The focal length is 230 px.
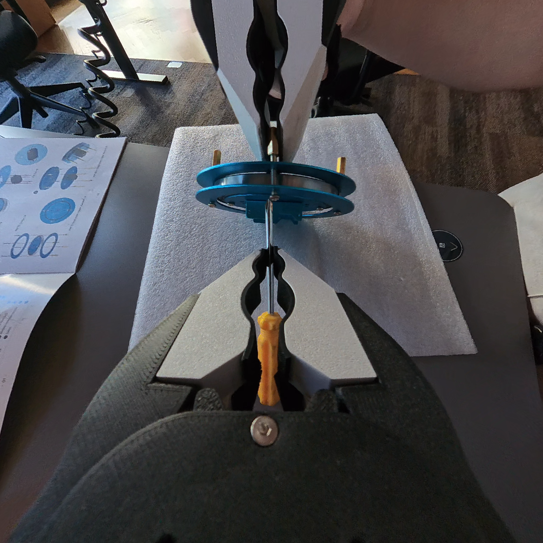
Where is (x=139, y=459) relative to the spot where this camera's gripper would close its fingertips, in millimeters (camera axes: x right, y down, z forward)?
(-26, 52, -107)

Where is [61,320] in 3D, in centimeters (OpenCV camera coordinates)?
(-20.0, 4.6, 21.7)

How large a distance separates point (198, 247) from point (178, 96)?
6.189 feet

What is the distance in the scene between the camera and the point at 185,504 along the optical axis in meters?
0.04

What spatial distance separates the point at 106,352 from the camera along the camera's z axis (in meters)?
0.20

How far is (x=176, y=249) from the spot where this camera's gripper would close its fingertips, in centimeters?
12.9

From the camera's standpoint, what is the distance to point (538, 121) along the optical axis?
121.5 centimetres

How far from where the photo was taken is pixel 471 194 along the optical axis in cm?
23.4

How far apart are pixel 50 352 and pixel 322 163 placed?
0.33 meters

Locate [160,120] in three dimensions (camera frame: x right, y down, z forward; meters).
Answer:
(-0.727, -0.984, 1.489)

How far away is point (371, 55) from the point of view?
2.283 ft

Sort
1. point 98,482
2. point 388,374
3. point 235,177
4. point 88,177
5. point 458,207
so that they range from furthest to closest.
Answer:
point 88,177 → point 458,207 → point 235,177 → point 388,374 → point 98,482

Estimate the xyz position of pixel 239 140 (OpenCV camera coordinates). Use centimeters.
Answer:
(-4.2, -17.1, 29.6)

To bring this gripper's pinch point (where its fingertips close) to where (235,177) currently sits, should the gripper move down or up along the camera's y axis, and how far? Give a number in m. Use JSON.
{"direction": "up", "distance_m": 0.039}

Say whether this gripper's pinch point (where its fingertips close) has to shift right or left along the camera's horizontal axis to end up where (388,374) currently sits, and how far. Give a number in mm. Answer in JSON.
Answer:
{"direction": "right", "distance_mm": 34}

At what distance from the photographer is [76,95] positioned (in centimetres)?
167.6

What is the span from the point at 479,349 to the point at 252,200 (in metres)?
0.21

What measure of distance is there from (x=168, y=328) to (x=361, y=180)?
0.823ft

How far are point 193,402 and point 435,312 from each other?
20.4 cm

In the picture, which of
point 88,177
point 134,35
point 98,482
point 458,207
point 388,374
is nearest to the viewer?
point 98,482

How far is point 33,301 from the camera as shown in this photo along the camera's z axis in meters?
0.21

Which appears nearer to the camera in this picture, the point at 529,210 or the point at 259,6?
the point at 259,6

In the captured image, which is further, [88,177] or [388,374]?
[88,177]

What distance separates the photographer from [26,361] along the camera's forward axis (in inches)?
8.00

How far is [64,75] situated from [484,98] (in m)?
2.98

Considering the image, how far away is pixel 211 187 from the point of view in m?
0.13

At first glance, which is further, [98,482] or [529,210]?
[529,210]
